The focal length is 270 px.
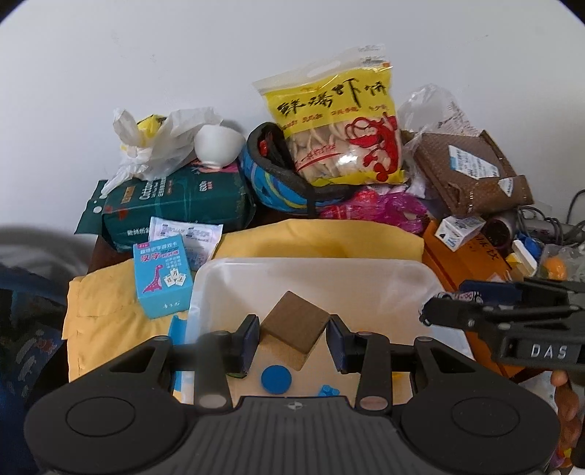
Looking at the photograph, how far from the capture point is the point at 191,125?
0.40 metres

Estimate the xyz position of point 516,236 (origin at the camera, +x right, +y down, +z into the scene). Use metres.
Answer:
(0.435, -0.044, 0.395)

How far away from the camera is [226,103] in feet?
1.56

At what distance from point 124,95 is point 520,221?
2.726ft

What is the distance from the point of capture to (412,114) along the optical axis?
45.8 cm

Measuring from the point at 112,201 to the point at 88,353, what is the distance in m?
0.26

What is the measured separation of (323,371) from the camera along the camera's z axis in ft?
1.11

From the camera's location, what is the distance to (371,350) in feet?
0.30

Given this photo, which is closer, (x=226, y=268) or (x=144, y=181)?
(x=226, y=268)

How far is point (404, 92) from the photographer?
19.31 inches

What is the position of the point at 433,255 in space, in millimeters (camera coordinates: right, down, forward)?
(264, -8, 460)

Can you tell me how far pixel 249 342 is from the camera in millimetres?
116

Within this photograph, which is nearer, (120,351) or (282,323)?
(282,323)

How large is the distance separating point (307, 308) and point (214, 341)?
66 millimetres

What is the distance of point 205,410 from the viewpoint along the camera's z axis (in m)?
0.06

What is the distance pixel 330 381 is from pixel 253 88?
1.748 feet

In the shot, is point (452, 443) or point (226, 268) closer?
point (452, 443)
